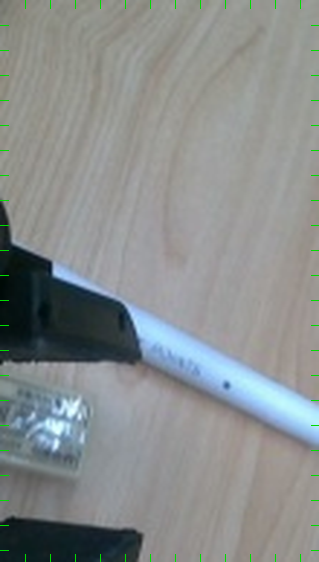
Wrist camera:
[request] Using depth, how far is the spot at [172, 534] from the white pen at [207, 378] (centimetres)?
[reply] around 4.6 cm
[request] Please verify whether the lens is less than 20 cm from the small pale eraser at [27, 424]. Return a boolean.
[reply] true
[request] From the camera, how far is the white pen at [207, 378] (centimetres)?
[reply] around 17.9 cm
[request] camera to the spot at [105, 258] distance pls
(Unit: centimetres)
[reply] around 18.3 cm
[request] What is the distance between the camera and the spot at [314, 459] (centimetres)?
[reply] around 20.6 cm
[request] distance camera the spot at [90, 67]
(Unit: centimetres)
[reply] around 19.7 cm
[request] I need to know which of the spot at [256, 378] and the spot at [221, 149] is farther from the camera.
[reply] the spot at [221, 149]
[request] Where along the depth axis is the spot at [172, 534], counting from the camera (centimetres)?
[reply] around 17.1 cm
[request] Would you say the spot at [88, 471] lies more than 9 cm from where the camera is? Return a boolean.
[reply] true
